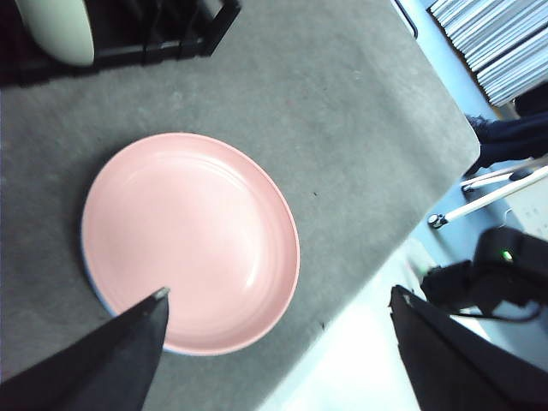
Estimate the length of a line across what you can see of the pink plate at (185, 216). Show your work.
Physical span ≈ 20.1 cm
Edge pixels: (96, 179), (287, 305)
Span in the image = √((287 − 96)² + (305 − 179)²) = 229 px
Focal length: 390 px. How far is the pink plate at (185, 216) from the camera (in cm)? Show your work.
Distance from the camera = focal length × physical span ÷ span in the image = 390 × 20.1 ÷ 229 = 34.2 cm
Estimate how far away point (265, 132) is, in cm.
48.3
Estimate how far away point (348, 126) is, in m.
0.586
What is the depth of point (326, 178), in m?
0.515
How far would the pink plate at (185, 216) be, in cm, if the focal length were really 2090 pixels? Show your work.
Distance from the camera = focal length × physical span ÷ span in the image = 2090 × 20.1 ÷ 229 = 183.4 cm
